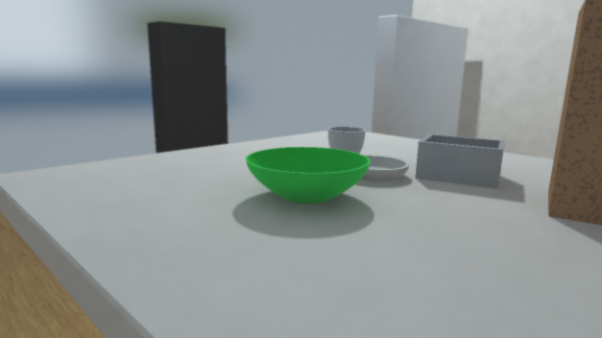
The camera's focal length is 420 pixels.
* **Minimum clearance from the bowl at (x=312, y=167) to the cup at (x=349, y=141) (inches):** 4.2 inches
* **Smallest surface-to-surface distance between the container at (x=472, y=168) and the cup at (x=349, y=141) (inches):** 3.2 inches
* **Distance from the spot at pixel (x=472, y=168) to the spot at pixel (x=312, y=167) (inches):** 6.4 inches
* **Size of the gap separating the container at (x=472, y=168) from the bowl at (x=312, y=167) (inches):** 3.3 inches
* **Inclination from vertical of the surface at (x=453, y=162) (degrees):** 0 deg
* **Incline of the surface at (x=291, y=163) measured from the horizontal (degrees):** 49 deg
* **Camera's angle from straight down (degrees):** 76 deg
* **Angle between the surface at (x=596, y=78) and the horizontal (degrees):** 90 deg
